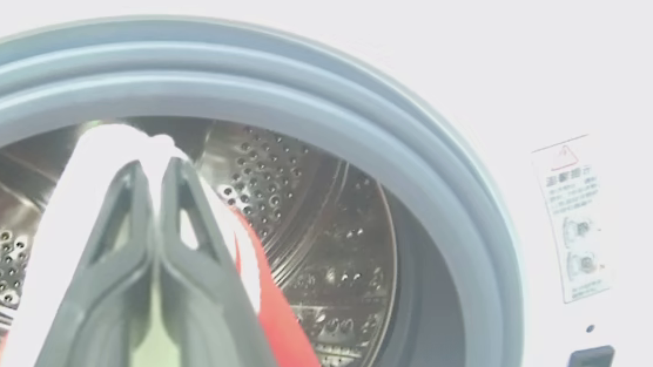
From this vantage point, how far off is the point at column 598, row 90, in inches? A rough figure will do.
Maybe 10 inches.
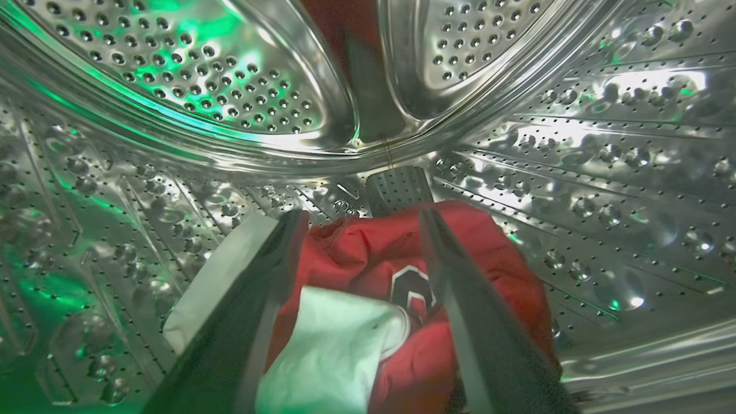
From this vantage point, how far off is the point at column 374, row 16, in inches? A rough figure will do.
Maybe 10 inches.
